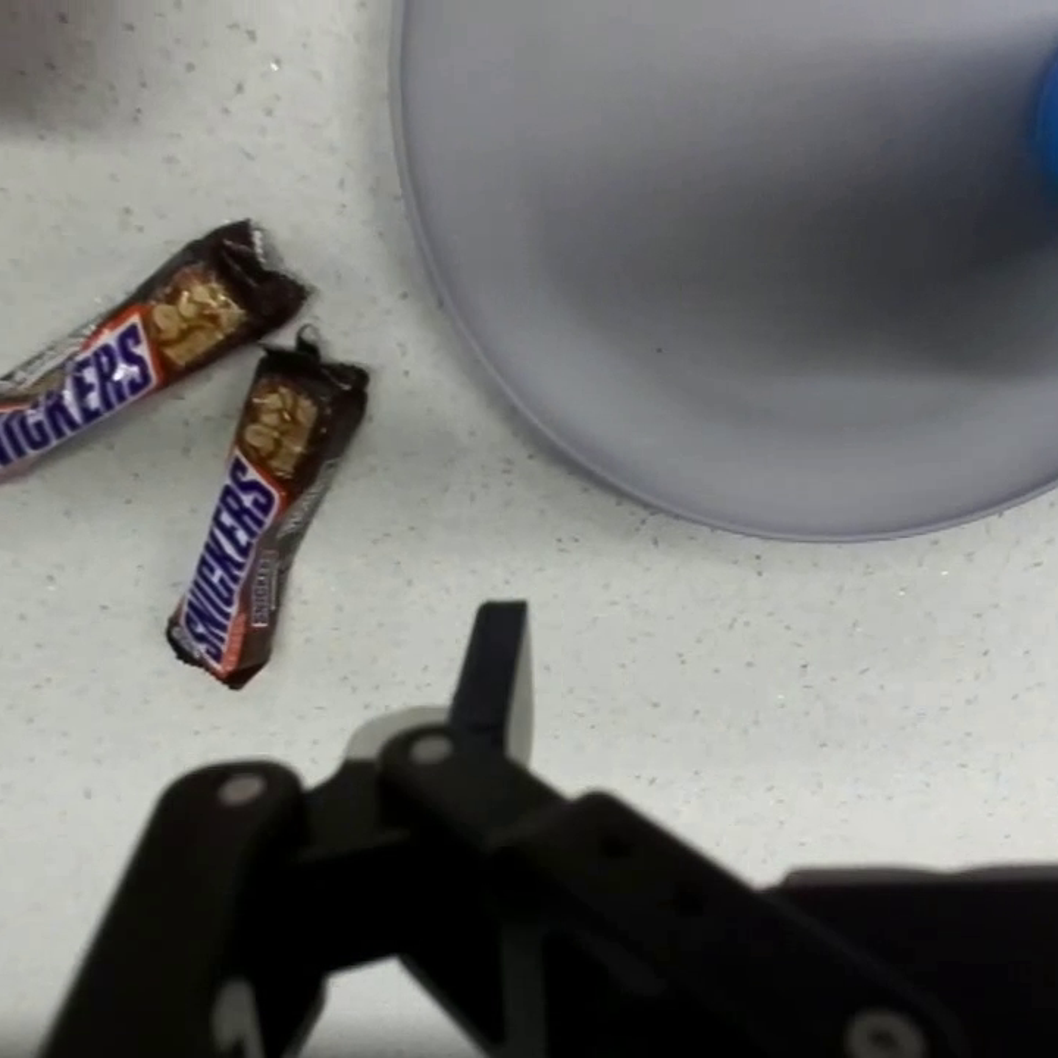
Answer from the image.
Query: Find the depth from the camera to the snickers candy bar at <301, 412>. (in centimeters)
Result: 32.8
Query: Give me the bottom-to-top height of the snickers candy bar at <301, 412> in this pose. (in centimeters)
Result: 2.9
